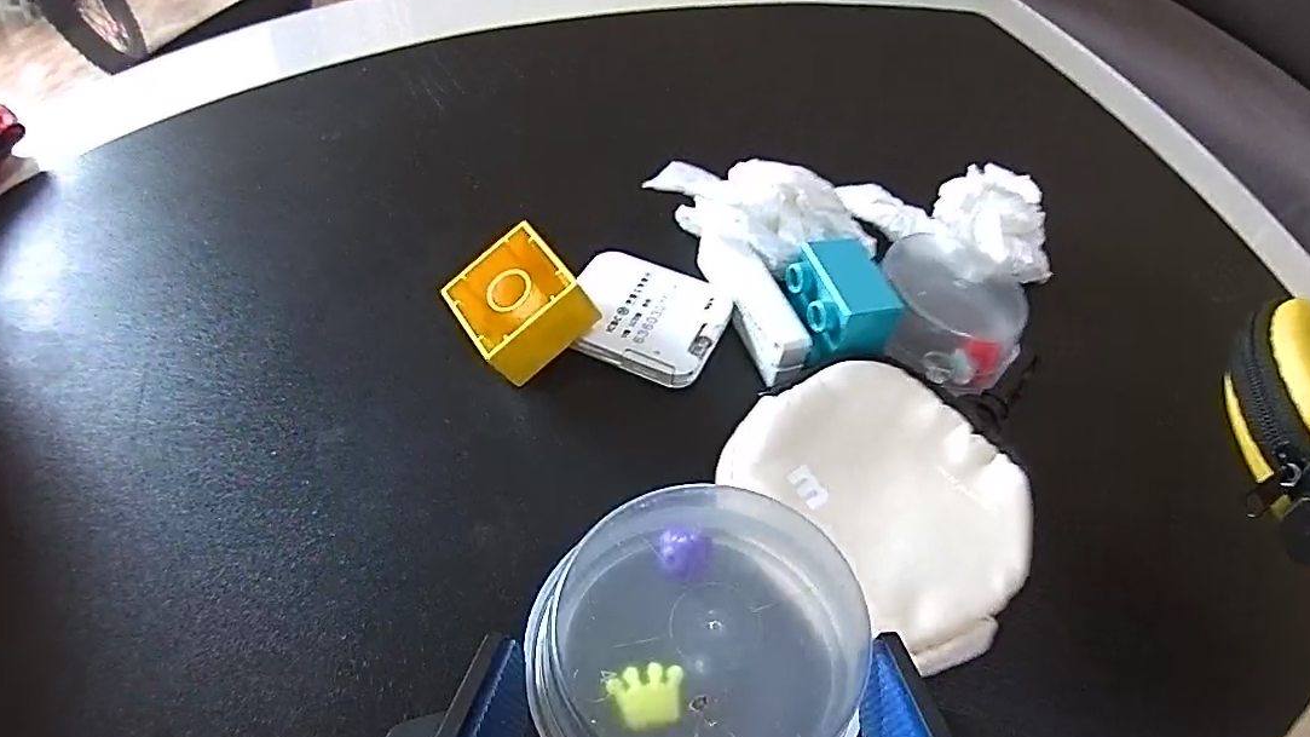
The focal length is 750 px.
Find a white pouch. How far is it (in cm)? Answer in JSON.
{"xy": [923, 506], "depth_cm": 18.3}
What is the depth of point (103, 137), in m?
0.262
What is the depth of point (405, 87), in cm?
29.2
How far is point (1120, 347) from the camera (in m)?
0.257
